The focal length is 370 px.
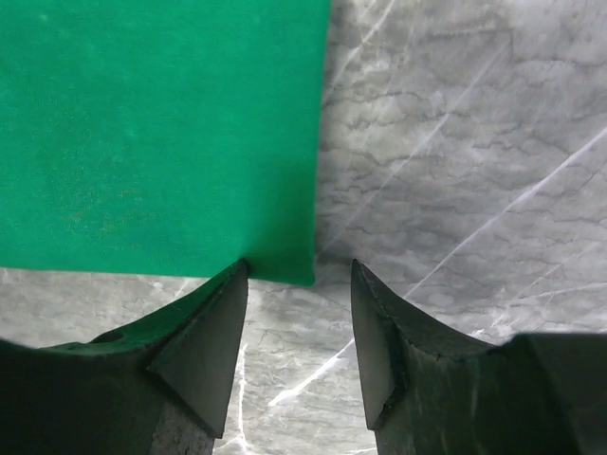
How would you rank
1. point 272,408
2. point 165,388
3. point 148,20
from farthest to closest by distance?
1. point 272,408
2. point 148,20
3. point 165,388

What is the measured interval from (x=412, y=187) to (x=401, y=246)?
0.083ft

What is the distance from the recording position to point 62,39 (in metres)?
0.111

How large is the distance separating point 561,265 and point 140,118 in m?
0.160

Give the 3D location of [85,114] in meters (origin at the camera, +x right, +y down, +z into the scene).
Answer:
(-0.073, -0.036, 0.119)

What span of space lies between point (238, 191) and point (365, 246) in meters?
0.052

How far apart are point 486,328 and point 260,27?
0.145 meters

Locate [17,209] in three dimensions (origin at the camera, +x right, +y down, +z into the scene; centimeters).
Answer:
(-11.4, -0.6, 14.2)

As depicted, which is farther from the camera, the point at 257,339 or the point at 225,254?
the point at 257,339

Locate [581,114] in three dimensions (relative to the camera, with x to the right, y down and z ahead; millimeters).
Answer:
(81, -34, 111)

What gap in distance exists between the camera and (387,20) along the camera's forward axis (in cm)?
10.4

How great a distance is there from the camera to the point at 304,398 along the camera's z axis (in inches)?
7.84

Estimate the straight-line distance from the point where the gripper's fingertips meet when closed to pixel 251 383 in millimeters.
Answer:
86

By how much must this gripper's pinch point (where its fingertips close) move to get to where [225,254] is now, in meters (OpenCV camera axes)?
(-0.029, -0.007, 0.000)

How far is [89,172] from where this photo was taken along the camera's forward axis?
130 millimetres

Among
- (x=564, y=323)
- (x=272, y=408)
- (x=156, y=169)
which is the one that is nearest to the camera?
(x=156, y=169)

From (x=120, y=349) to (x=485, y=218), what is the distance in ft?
0.392

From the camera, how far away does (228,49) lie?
109 mm

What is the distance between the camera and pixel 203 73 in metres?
0.113

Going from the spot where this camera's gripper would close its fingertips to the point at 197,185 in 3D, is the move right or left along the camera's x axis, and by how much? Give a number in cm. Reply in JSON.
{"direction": "left", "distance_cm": 3.5}

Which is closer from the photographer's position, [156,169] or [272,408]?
[156,169]

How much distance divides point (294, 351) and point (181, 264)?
6.9 cm

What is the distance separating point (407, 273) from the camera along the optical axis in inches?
5.85

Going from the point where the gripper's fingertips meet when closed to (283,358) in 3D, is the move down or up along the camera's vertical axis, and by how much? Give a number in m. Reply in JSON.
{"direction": "down", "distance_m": 0.047}

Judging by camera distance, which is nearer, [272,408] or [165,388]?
[165,388]

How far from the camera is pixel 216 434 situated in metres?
0.103

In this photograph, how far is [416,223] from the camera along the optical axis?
13.6cm
